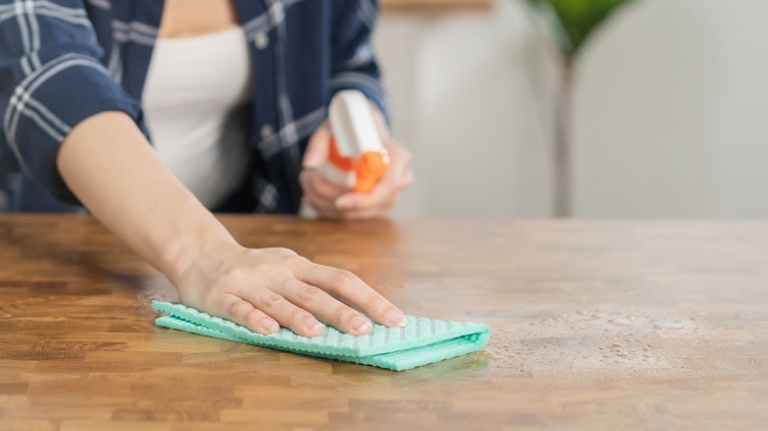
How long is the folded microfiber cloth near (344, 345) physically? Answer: Roughly 0.24 meters
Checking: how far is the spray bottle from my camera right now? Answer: Roughly 1.58 meters
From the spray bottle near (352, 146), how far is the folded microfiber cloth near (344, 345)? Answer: Roughly 0.43 meters
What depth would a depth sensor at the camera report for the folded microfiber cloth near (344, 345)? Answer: Roughly 1.18 meters
